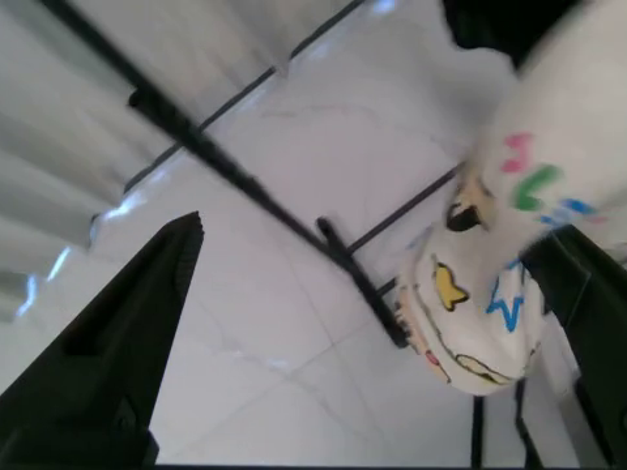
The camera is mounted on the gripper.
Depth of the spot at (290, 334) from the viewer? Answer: The range from the camera to the spot at (290, 334) is 111.7 centimetres.
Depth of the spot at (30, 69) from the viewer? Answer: The range from the camera to the spot at (30, 69) is 111.0 centimetres.
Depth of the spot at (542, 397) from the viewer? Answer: The range from the camera to the spot at (542, 397) is 63.2 centimetres.
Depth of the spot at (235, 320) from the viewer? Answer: The range from the camera to the spot at (235, 320) is 119.3 centimetres.
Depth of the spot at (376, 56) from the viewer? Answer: The range from the camera to the spot at (376, 56) is 133.5 centimetres.
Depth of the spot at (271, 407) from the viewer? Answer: The range from the camera to the spot at (271, 407) is 106.5 centimetres.
